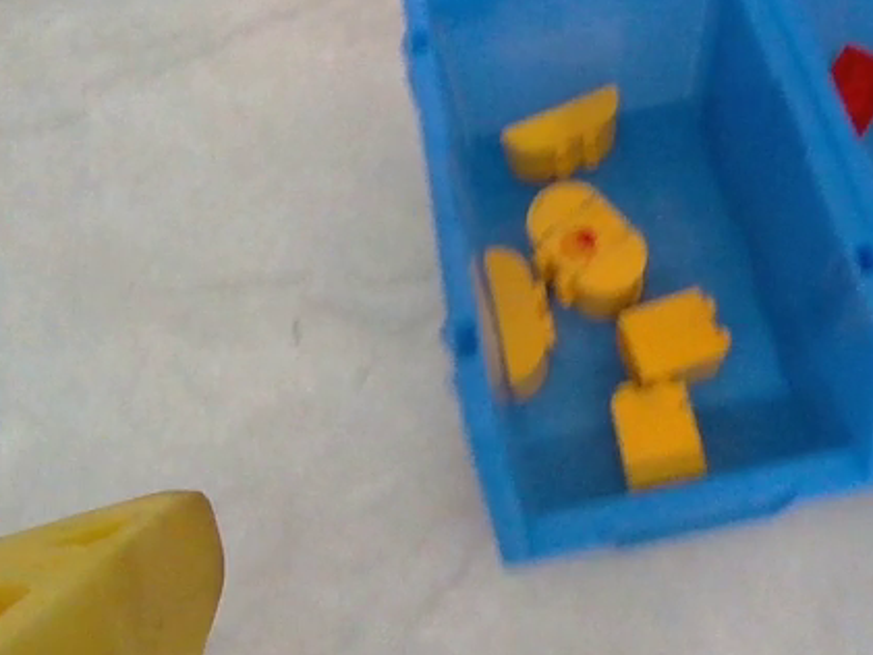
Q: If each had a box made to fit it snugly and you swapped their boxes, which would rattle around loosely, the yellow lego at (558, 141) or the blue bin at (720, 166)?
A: The yellow lego.
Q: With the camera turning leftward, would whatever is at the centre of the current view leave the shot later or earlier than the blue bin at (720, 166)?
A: Later.
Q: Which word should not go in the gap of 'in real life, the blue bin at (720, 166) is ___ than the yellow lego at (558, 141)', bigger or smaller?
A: Smaller.
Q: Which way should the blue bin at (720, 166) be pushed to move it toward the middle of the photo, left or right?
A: Left.
